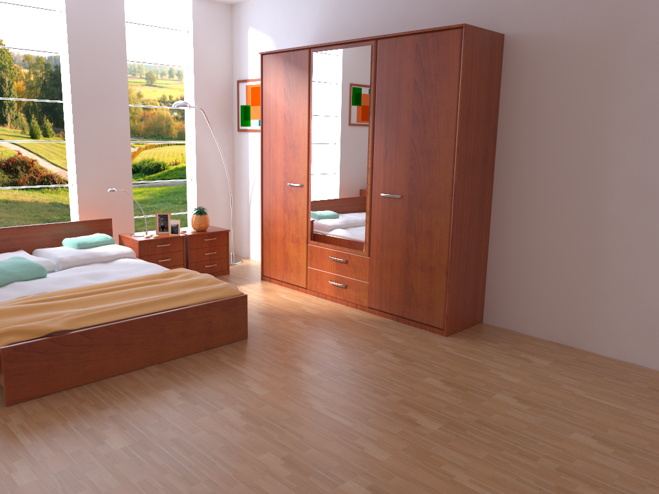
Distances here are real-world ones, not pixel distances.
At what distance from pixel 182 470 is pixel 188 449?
149 millimetres

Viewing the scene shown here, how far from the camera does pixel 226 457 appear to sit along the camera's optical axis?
2353 mm

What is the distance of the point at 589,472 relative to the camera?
2298 millimetres

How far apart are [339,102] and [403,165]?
764mm

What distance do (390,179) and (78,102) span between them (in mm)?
2830

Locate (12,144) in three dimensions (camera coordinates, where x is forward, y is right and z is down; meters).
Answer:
(6.45, -3.58, -1.16)

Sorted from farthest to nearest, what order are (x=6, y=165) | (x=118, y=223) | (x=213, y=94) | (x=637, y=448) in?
1. (x=6, y=165)
2. (x=213, y=94)
3. (x=118, y=223)
4. (x=637, y=448)

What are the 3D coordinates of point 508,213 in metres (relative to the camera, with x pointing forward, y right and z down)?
(3.90, 1.22, -0.23)

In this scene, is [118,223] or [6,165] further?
[6,165]

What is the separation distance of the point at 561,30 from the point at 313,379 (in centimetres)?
257

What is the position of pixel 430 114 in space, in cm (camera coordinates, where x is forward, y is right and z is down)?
(370, 66, -86)

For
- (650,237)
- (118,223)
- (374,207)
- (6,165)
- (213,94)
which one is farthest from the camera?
(6,165)

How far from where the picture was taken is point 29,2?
6336mm

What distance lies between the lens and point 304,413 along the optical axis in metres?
2.74

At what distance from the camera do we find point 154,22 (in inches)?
278

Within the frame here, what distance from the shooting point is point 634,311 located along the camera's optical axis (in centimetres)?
339

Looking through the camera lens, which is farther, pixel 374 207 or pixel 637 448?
pixel 374 207

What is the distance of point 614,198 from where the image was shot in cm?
340

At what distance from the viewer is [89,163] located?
503 cm

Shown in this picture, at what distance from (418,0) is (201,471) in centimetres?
354

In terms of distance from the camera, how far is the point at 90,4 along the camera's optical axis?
15.9ft

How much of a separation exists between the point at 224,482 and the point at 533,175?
2705 mm

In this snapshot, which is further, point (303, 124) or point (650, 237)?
point (303, 124)
